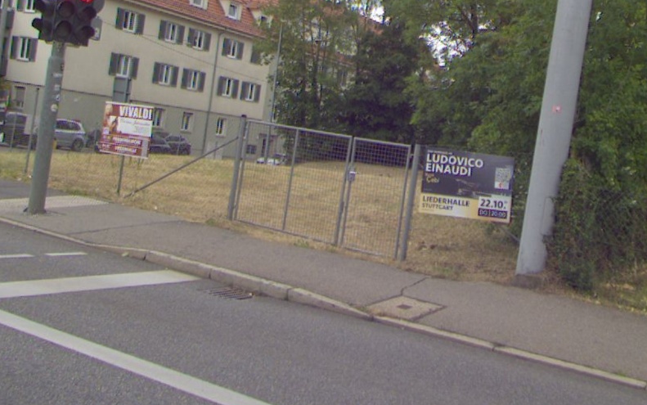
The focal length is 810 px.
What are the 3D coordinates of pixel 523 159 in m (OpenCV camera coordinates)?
(3.10, -0.64, 12.30)

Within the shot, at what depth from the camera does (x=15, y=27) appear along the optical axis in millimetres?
51006

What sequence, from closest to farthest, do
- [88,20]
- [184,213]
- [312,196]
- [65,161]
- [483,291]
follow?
[483,291], [88,20], [184,213], [312,196], [65,161]

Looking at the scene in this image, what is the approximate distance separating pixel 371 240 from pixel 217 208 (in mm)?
2902

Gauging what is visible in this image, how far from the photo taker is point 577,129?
35.1ft

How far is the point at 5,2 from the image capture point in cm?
4487

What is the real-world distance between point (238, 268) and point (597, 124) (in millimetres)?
4689

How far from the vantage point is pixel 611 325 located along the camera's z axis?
8211 mm

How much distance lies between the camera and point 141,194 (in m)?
13.9

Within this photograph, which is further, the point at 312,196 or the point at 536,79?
the point at 312,196

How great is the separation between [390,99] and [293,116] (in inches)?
223

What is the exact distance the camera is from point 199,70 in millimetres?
58930

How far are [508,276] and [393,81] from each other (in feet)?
124

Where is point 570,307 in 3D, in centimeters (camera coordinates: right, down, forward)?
(269, 109, 870)

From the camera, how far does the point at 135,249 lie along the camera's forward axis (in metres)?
9.68

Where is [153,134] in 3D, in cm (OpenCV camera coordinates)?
(-281, -110, 1350)

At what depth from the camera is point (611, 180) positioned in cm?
957

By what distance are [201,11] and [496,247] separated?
5017 centimetres

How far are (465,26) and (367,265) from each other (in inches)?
776

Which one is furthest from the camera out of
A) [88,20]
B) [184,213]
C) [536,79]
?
[184,213]

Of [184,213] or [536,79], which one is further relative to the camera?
[184,213]

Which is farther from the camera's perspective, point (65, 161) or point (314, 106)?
point (314, 106)

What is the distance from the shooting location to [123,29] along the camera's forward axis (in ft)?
172
